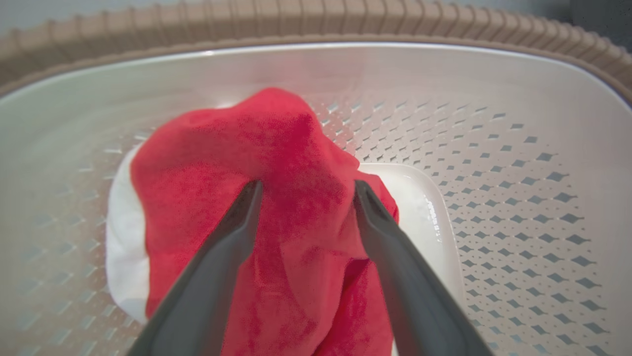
Question: Which is nearest the camera out of the spot at pixel 575,68 and the spot at pixel 412,208? Answer in a sentence.
Answer: It's the spot at pixel 575,68.

Question: Which is nearest the camera out of the spot at pixel 563,198 and the spot at pixel 482,248? Answer in a sentence.
Answer: It's the spot at pixel 563,198.

Question: Which is nearest the camera out of the spot at pixel 431,222 and the spot at pixel 547,68? Answer in a sentence.
Answer: It's the spot at pixel 547,68.

Question: Depth to the spot at pixel 499,276, please. Answer in a sentence.
Answer: It's roughly 17.7 cm from the lens.

Question: Estimate the true distance between the spot at pixel 482,248 and the spot at pixel 575,68. Tell me briefly.
Answer: Somewhere around 14.3 cm.

Question: Distance between the spot at pixel 499,276 and the spot at pixel 563,198 please
Tell me briefly.
Answer: About 7.8 cm apart.

